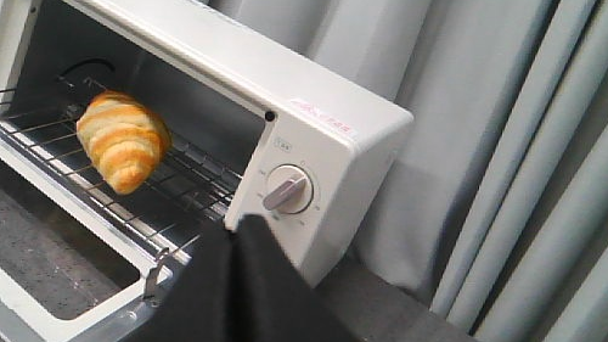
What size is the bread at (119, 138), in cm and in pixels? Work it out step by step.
Physical size: about 7.1 cm
Edge pixels: (94, 164), (149, 109)
Size in pixels = sqrt((149 - 94)^2 + (164 - 109)^2) = 78 px
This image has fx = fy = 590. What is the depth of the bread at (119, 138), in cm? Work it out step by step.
Depth = focal length * physical size / size in pixels = 590 * 7.1 / 78 = 53.7 cm
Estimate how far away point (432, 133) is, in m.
0.71
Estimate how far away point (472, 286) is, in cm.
66.8
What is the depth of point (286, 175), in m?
0.44
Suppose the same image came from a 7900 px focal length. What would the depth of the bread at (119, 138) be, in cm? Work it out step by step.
Depth = focal length * physical size / size in pixels = 7900 * 7.1 / 78 = 719.1 cm
